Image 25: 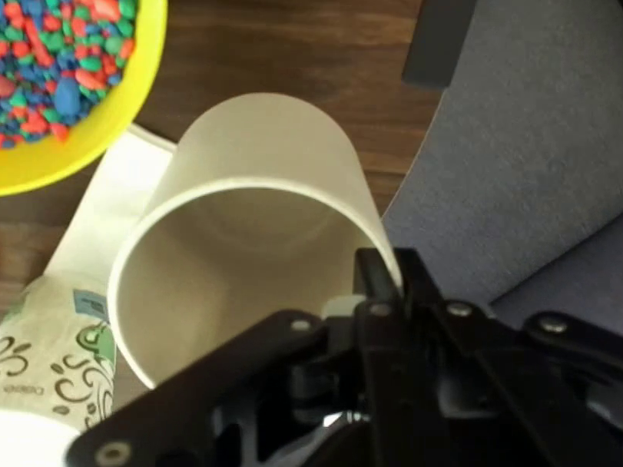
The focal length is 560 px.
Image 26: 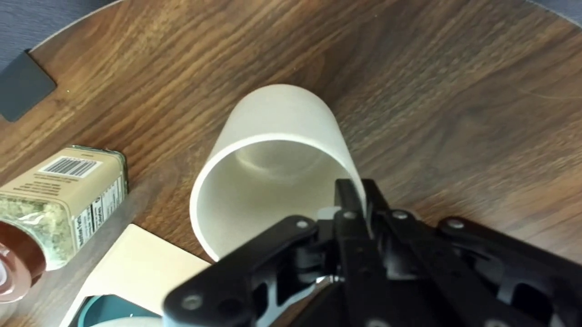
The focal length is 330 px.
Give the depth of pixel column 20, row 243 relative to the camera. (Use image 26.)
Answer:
It's 162 millimeters away.
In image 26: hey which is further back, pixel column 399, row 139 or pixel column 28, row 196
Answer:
I'd go with pixel column 399, row 139.
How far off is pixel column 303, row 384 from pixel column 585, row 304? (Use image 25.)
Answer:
I get 1178 millimeters.
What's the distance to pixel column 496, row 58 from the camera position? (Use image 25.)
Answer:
972 millimeters or so.
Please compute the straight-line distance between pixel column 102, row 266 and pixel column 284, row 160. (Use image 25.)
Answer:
About 220 millimeters apart.
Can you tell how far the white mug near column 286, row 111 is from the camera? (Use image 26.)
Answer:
I'd say 170 millimeters.
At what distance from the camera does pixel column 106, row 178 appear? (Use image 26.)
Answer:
It's roughly 226 millimeters from the lens.
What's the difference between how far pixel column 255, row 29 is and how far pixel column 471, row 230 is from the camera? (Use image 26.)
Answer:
Close to 95 millimeters.
